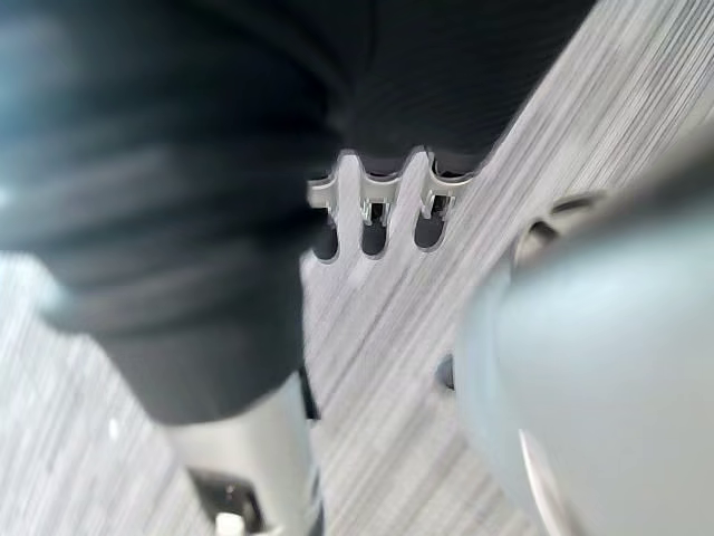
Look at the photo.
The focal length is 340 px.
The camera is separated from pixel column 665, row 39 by 0.456 metres.
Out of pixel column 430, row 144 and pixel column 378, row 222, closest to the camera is pixel column 430, row 144.
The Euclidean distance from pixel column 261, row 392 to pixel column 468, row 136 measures 0.081 metres.
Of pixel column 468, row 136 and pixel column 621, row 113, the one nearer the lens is pixel column 468, row 136.
